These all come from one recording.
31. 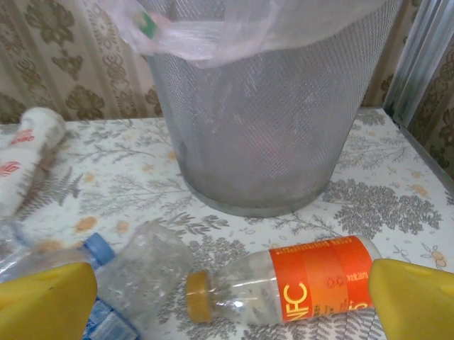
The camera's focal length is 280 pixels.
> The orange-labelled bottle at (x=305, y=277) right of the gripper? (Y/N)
Y
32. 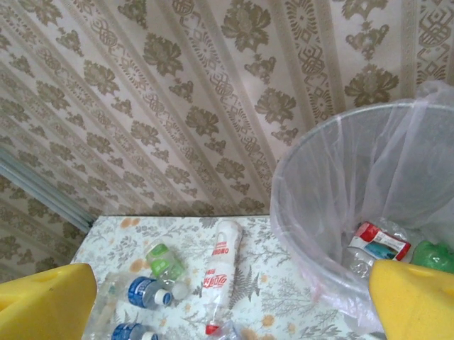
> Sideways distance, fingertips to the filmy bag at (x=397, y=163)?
Right by 0.259m
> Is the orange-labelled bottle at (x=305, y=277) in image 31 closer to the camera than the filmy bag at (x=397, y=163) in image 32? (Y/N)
Y
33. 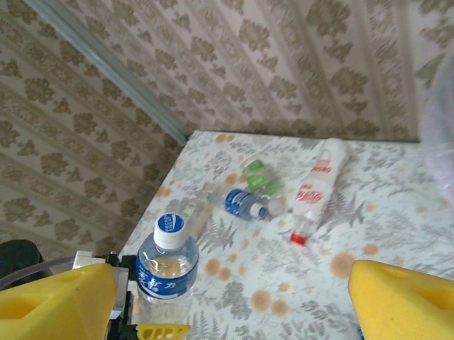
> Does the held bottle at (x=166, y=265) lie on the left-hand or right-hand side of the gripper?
Left
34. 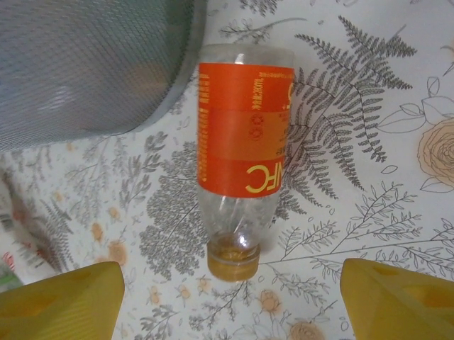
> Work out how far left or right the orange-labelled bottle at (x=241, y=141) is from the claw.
Right by 0.006m
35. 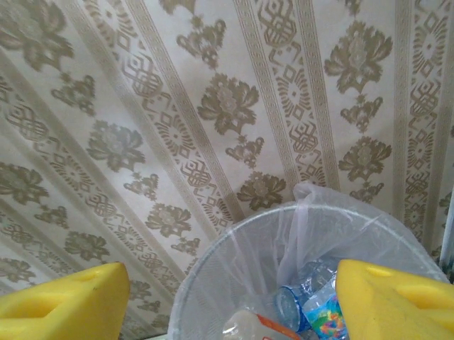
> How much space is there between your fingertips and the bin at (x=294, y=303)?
Approximately 0.342m
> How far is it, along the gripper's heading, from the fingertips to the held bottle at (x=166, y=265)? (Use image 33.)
Approximately 0.136m
